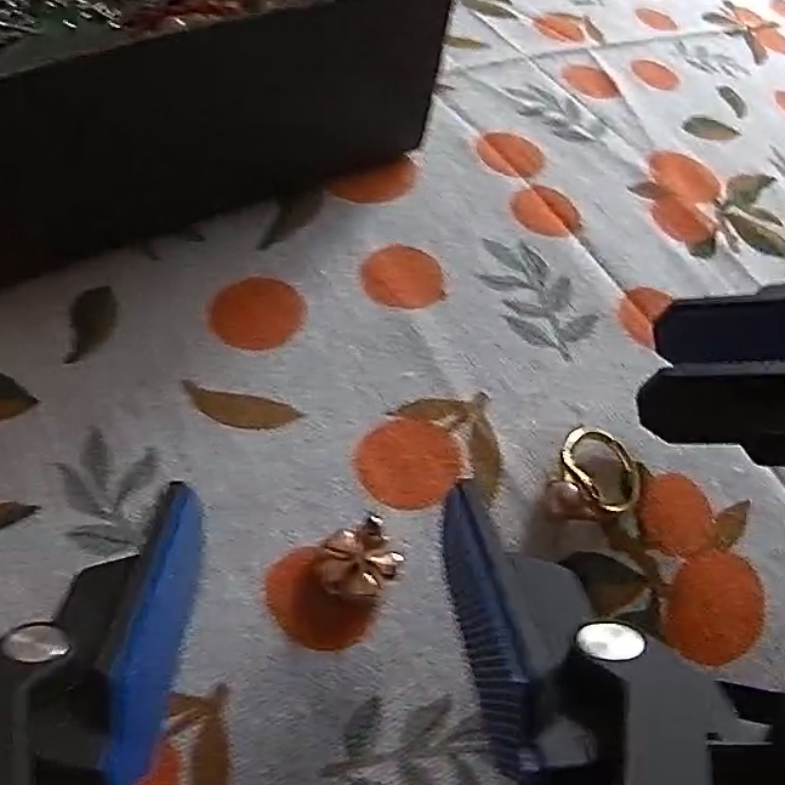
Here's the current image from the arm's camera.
From the camera's viewpoint, the closer of the orange-print cloth and the small rose-gold flower charm is the small rose-gold flower charm.
Edge to edge, the small rose-gold flower charm spans 1.5 cm.
Relative to the camera, the black box sits at a depth of 16.1 cm.
